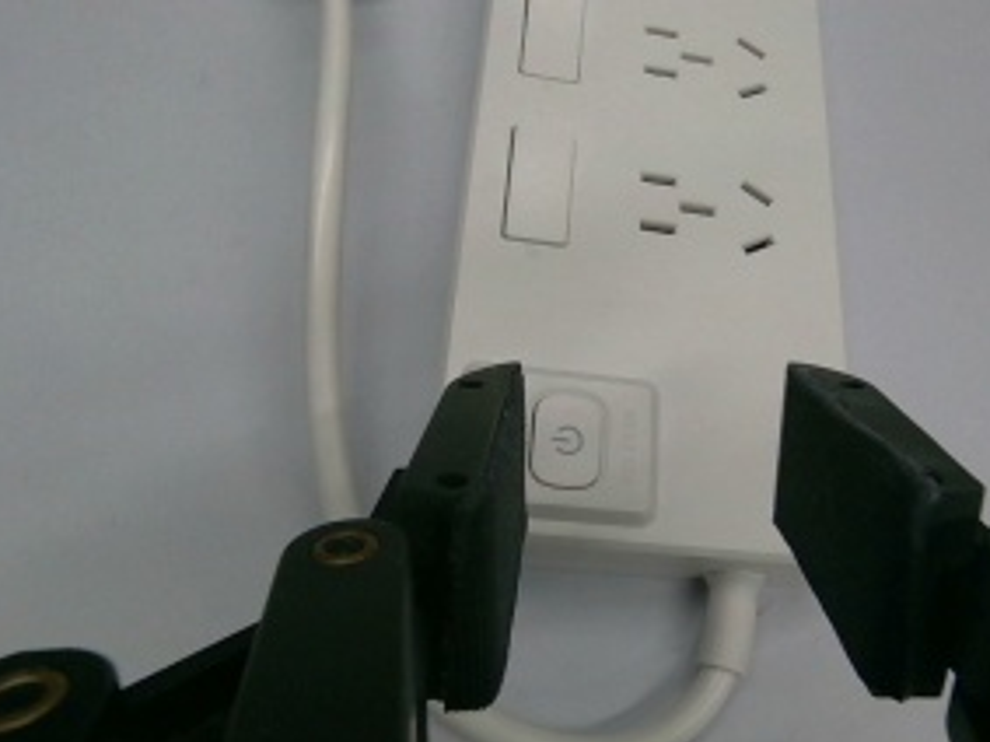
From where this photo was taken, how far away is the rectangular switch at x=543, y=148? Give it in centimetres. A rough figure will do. 17 cm
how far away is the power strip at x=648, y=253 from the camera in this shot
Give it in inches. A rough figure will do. 6 in
